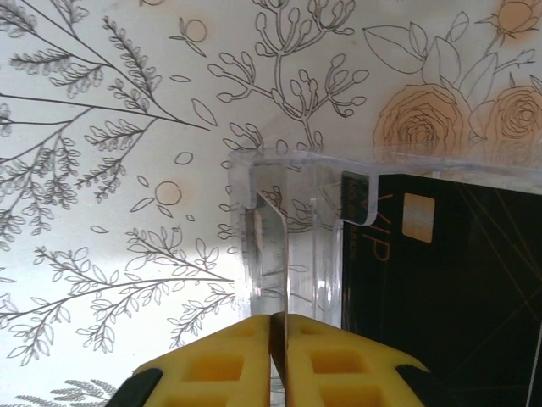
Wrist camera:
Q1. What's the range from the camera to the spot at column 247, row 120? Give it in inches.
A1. 4.5 in.

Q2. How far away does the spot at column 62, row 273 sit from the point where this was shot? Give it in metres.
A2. 0.119 m.

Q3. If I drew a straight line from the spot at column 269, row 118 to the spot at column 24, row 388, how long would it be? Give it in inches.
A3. 5.5 in.

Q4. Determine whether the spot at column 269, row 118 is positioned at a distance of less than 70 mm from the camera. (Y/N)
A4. N.

